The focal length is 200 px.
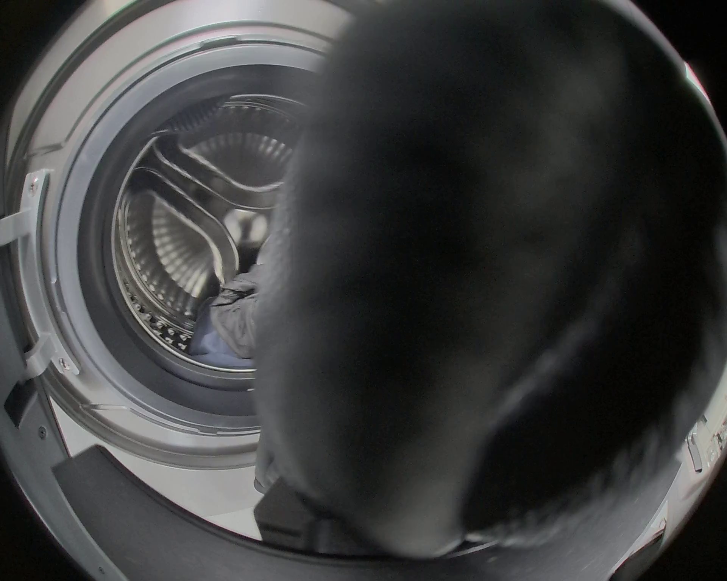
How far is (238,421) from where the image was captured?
0.154 metres

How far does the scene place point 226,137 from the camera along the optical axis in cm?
24.7

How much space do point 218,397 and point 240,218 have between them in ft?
0.965

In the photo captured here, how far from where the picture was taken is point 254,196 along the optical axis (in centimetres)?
31.2

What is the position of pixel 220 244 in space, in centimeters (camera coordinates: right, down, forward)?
(-26.2, -8.5, 31.1)

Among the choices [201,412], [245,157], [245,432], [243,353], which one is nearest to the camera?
[201,412]

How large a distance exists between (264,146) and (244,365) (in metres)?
0.386

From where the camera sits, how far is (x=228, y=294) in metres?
0.257

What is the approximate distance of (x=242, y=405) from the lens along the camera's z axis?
17.2 cm

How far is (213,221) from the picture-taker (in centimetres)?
28.8

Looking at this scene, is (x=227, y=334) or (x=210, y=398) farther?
(x=227, y=334)

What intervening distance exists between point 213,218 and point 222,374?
0.263 m

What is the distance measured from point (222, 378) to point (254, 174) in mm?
340

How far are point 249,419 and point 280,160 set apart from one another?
42.9cm

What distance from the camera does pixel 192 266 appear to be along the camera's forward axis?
0.306 m

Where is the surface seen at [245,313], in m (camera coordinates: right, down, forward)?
(-0.160, 0.032, 0.245)

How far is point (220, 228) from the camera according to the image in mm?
298

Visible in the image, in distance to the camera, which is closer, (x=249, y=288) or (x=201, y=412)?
(x=201, y=412)

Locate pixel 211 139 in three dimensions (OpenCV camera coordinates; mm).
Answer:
(-260, -261, 231)

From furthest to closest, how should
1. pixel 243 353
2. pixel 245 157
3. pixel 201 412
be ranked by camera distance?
1. pixel 245 157
2. pixel 243 353
3. pixel 201 412

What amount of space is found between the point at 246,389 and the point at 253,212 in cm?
29.5

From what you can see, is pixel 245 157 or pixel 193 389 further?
pixel 245 157

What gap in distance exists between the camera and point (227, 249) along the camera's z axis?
32.0cm
